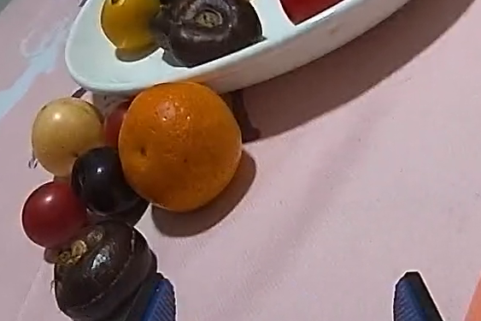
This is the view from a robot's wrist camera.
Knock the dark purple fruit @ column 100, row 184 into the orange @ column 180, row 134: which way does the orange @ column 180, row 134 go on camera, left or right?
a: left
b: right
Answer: b
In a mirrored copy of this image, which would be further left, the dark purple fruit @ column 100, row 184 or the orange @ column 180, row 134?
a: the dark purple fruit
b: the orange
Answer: b
